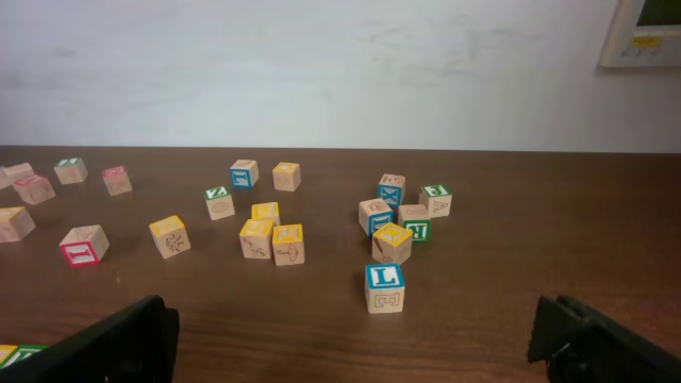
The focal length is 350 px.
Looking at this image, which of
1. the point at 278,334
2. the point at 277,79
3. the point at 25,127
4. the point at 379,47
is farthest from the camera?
the point at 25,127

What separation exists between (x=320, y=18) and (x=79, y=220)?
44.5 cm

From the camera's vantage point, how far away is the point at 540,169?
1.766ft

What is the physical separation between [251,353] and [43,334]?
187mm

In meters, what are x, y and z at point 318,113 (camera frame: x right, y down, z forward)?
(-0.033, -0.134, 0.602)

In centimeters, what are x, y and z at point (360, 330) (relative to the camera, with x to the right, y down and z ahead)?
(1.9, 11.8, 29.1)

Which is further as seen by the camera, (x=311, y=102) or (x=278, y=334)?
(x=311, y=102)

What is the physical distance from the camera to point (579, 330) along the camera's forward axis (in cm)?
7.1

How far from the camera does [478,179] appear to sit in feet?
1.69

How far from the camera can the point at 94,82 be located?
61.3 cm

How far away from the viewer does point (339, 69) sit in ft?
1.85

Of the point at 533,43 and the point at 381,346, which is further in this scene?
the point at 533,43

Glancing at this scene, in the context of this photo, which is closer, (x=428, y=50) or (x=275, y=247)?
(x=275, y=247)

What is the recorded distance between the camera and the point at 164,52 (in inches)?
22.68

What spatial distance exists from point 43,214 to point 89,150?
0.24 meters

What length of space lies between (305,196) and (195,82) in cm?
30.1

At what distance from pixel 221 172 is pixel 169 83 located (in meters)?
0.20

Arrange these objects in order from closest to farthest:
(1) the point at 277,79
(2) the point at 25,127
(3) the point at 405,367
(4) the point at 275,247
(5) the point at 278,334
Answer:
(3) the point at 405,367 < (5) the point at 278,334 < (4) the point at 275,247 < (1) the point at 277,79 < (2) the point at 25,127

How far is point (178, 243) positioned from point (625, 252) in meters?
0.48

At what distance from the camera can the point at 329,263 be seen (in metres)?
0.36

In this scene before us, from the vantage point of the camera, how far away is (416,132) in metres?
0.60

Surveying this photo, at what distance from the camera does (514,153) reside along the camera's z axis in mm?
592

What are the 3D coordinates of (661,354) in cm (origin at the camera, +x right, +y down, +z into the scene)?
(5.7, 2.9, 6.0)
